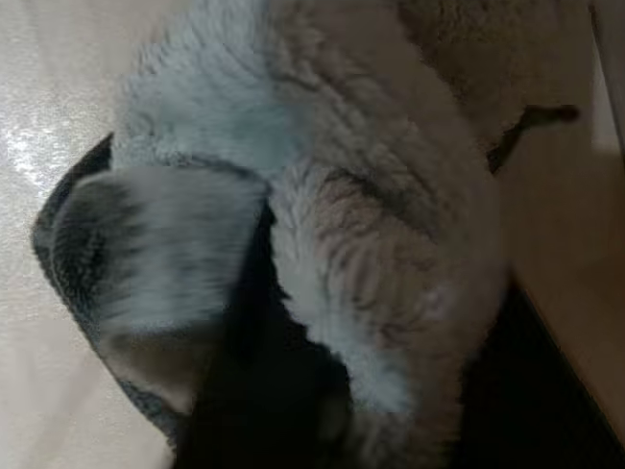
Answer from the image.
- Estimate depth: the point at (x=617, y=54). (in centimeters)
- That's 16.5 centimeters.
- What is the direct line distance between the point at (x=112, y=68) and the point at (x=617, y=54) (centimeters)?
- It comes to 13.7 centimeters.
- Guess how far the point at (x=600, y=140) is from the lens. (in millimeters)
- Around 185 millimeters.
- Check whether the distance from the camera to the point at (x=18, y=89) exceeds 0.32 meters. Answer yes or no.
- No.
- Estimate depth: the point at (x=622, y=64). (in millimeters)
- Looks like 165 millimeters.
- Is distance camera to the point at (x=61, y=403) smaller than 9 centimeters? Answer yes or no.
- No.
